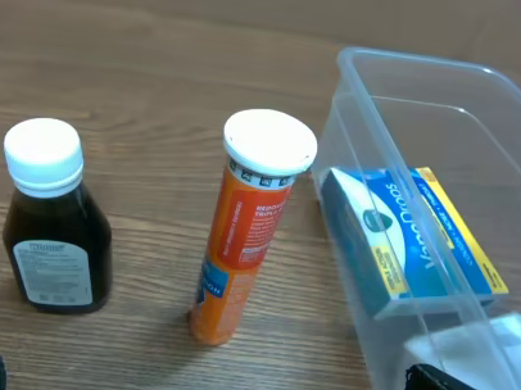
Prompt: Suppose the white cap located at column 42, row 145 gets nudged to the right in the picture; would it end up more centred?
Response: yes

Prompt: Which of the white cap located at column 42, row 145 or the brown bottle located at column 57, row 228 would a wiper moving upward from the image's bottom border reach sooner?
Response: the brown bottle

